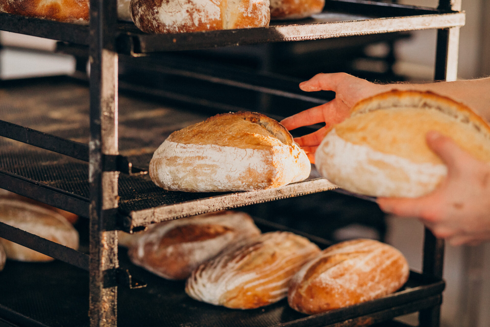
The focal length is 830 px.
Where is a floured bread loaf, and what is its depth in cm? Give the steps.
Position in the image: (230, 155)
Endpoints: (150, 161), (303, 151)
Span in the image = √((303 − 150)² + (161 − 151)²) = 153 px
Physical span ≈ 25.0 cm
Distance = focal length × physical span ÷ span in the image = 830 × 25.0 ÷ 153 = 135.6 cm
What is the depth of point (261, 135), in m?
1.37
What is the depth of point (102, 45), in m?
1.18
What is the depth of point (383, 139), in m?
1.18
